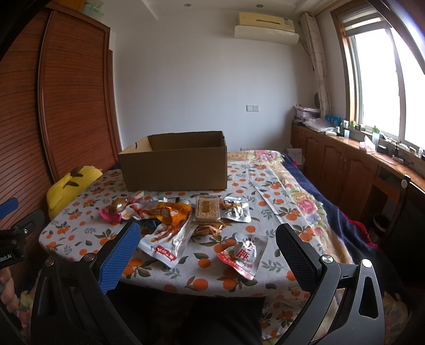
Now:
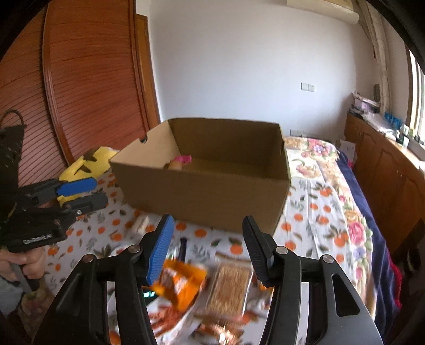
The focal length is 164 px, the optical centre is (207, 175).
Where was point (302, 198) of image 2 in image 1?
[244, 172]
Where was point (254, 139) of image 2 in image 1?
[207, 143]
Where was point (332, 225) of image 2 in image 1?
[267, 181]
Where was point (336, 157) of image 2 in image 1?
[282, 160]
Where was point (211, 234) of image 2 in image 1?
[189, 193]
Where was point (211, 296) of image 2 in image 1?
[198, 211]
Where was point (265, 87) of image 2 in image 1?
[215, 114]
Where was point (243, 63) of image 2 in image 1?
[195, 94]
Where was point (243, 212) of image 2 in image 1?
[205, 174]
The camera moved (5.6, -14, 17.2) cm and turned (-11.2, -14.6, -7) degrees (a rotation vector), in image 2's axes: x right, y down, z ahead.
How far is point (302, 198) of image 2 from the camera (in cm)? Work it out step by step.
Match in image 1: (244, 172)
Lens distortion: too large to triangulate
Estimated depth ≈ 31.3 cm
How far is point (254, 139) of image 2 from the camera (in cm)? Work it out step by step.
Match in image 1: (207, 143)
Lens distortion: small
Without the rotation = (207, 143) rotated by (11.2, 14.6, 7) degrees = (258, 109)
Shift in y = 109 − 139 = -30 px
Pixels from centre = 109 − 175 = -66 px
Depth = (focal length × move down − pixels from centre × move ahead) ÷ shift = (164 × (-14) − (-66) × 17.2) ÷ (-30) = (-2296 − (-1135.2)) ÷ (-30) = -1160.8 ÷ (-30) = 38.7 cm
